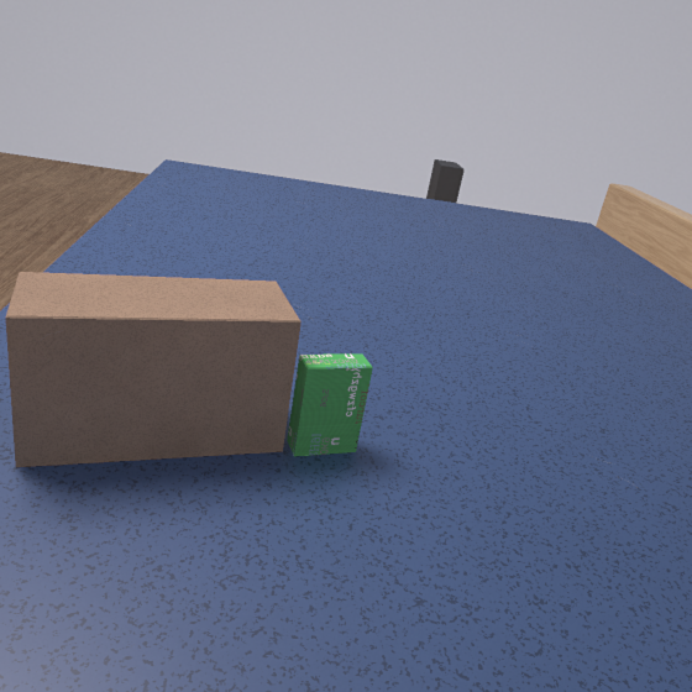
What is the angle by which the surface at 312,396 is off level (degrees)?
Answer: 90°.
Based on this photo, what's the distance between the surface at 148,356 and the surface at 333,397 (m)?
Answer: 0.11 meters.
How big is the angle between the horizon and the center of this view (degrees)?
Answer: 25°.
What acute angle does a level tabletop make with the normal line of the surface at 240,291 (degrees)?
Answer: 90°.
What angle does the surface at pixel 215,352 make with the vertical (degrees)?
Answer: 0°.
